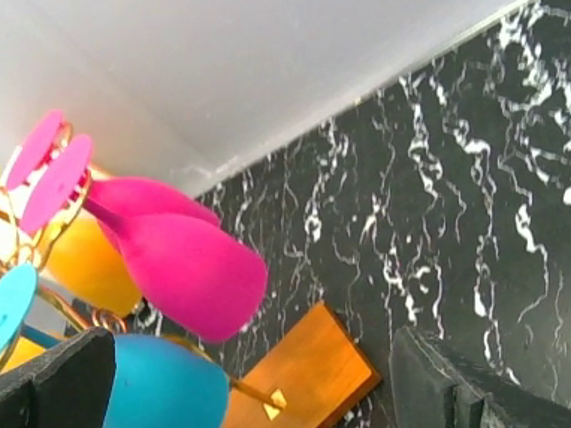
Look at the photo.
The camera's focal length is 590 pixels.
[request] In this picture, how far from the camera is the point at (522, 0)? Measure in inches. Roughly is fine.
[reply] 28 inches
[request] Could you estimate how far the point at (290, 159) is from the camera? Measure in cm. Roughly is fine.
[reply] 85 centimetres
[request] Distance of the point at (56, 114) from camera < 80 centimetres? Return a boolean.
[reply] true
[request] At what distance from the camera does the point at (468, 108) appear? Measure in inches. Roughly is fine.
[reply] 27 inches
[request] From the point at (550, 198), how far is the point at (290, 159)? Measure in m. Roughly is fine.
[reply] 0.39 metres
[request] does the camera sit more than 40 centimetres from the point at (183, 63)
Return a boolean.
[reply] true
